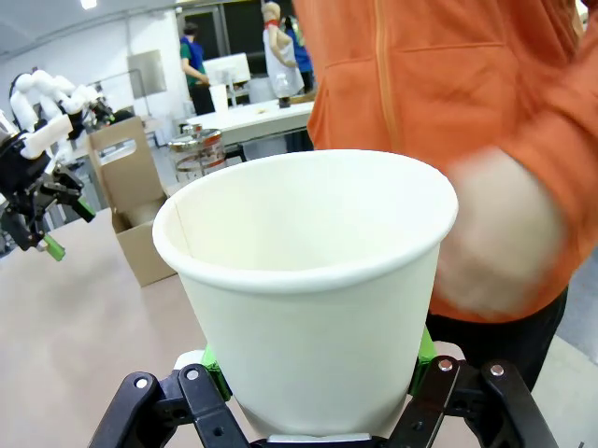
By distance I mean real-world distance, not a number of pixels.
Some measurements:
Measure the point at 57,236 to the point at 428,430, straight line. 86.1 centimetres
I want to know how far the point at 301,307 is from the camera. 6.6 centimetres
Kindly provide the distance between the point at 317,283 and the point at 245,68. 511.2 centimetres
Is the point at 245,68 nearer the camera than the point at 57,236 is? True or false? false
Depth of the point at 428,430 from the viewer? 7.0 centimetres
